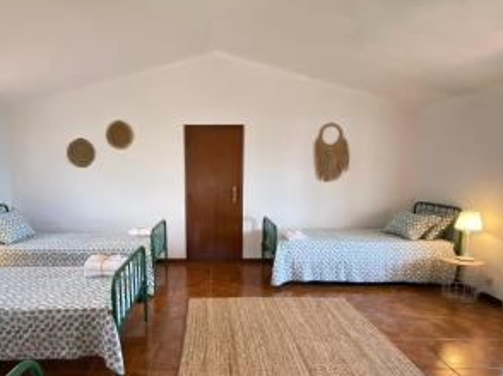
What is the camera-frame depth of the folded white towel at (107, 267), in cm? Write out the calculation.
Edges: (85, 261), (125, 261)
Physical size across the view ~ 30.6 cm
Size in the image = 125 - 85 = 40 px
Focal length ~ 380 px
Distance = focal length * physical size / size in the image = 380 * 30.6 / 40 = 290.7 cm
